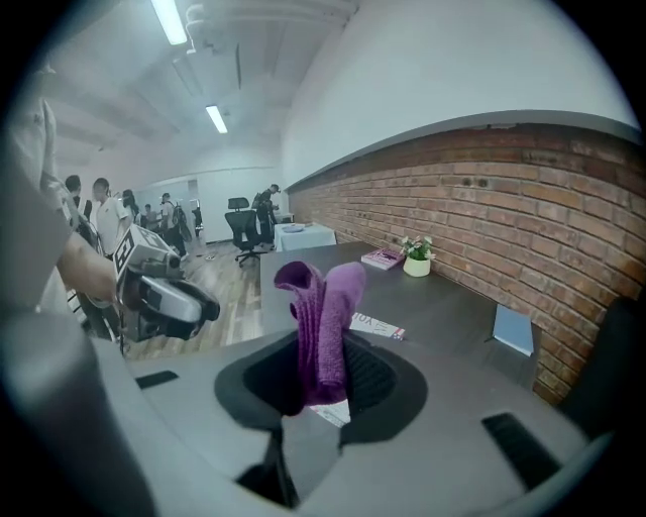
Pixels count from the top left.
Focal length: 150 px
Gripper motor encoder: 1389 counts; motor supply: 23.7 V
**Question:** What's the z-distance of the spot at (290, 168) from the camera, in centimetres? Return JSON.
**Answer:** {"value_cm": 284}

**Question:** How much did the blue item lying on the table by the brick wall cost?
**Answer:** Can't tell from the photo

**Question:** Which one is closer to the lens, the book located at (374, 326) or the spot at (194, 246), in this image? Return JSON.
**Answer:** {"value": "book located at (374, 326)"}

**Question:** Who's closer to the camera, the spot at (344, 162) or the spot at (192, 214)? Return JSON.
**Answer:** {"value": "spot at (344, 162)"}

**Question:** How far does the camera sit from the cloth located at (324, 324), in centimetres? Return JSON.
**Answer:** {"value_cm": 9}

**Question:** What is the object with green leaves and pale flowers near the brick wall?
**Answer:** It is a small potted plant.

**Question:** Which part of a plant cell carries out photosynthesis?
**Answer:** The chloroplast

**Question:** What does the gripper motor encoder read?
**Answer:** The gripper motor encoder reads 1389 counts.

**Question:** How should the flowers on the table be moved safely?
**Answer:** Hold the pot and keep it upright

